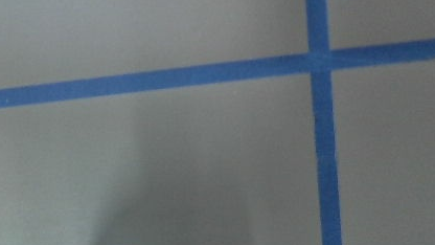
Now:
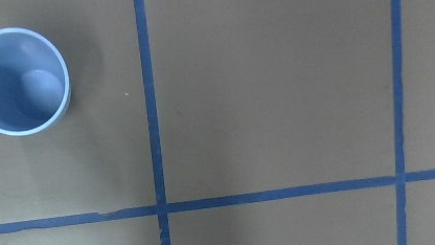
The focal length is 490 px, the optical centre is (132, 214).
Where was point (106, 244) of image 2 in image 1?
out of view
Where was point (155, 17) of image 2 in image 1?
[356, 172]
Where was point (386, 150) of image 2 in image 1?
out of view
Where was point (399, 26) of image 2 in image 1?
out of view
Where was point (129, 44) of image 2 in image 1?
[302, 219]
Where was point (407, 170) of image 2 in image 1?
out of view
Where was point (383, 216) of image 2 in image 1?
out of view
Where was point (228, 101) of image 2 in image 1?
out of view
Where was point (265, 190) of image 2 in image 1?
out of view
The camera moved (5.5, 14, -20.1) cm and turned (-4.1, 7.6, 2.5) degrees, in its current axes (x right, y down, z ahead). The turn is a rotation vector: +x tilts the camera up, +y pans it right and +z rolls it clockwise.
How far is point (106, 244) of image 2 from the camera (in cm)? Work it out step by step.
Match in image 1: out of view, so can't triangulate
Depth by eye ≈ 48.7 cm
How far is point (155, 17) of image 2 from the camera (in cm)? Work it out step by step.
Match in image 1: (356, 172)
Lens distortion: small
With the camera's turn undone = (356, 172) rotated by (4.1, -7.6, -2.5) degrees = (280, 131)
Disparity in x = 280 − 155 = 125 px
Pixels from centre = 280 − 132 = 148 px
Depth = (focal length × move right − pixels from centre × move ahead) ÷ disparity = (490 × 5.5 − 148 × (-20.1)) ÷ 125 = (2695 − (-2974.8)) ÷ 125 = 5669.8 ÷ 125 = 45.4 cm
